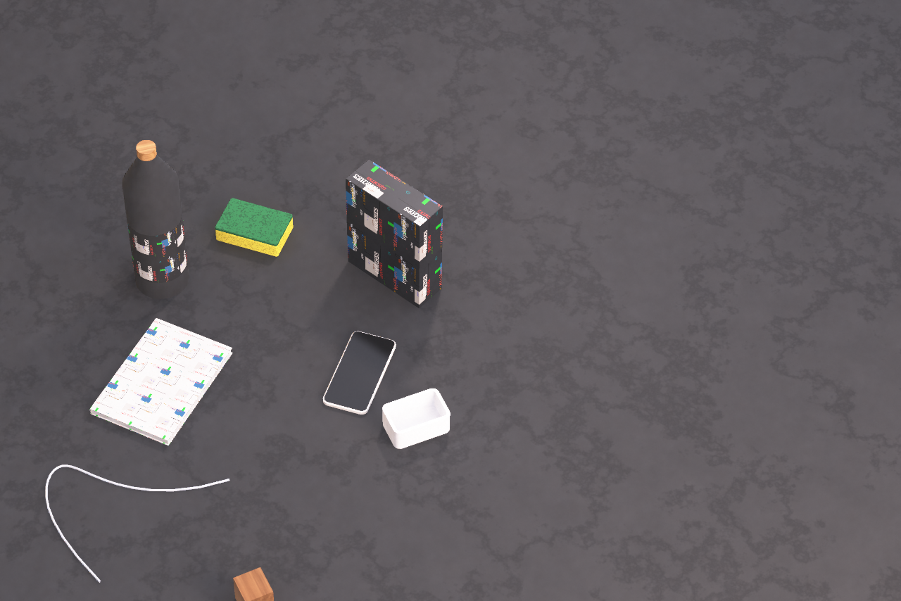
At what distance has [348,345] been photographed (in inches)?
147.62

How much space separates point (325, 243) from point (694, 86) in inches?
29.13

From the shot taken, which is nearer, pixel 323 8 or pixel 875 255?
pixel 875 255

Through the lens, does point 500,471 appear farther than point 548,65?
No

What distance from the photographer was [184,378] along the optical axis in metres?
3.696

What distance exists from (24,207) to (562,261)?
0.904m

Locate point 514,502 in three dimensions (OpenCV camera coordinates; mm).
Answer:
(98, 306, 3569)

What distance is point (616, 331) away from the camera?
3786 millimetres

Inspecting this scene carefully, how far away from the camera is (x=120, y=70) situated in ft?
13.629

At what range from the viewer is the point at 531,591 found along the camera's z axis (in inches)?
136.49

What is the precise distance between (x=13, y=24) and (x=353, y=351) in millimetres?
980

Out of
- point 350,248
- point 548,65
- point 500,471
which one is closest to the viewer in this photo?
point 500,471

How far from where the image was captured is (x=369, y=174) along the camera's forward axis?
3725 mm

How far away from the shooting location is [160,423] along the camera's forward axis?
3.639 m

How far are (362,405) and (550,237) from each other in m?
0.473

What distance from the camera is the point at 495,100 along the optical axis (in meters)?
4.117

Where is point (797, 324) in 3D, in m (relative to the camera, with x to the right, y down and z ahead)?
(0.562, 0.038, 3.802)
